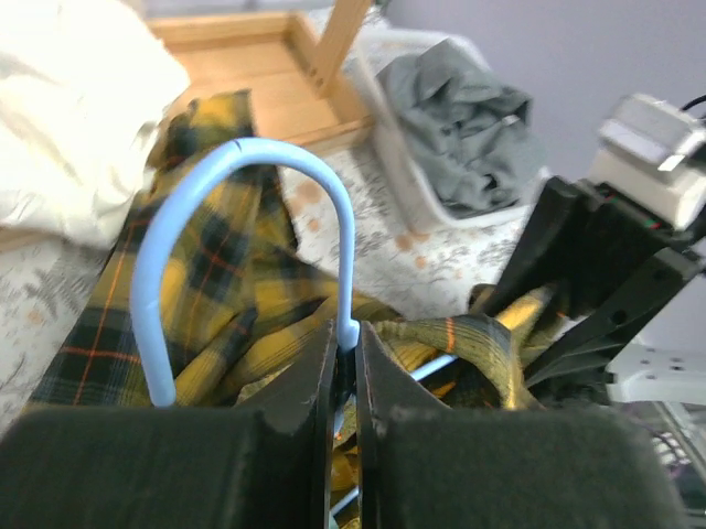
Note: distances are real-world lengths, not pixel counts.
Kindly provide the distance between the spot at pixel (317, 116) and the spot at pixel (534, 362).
approximately 53.7 cm
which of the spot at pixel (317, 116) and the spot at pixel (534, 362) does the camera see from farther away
the spot at pixel (317, 116)
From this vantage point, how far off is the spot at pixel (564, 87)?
approximately 72.4 cm
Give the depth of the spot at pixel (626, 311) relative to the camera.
approximately 23.9 cm
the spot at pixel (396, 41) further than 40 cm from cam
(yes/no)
yes
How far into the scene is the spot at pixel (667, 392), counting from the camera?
approximately 47.1 cm
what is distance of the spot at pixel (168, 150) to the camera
approximately 46.1 cm
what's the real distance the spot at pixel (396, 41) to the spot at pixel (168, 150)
approximately 42.1 cm
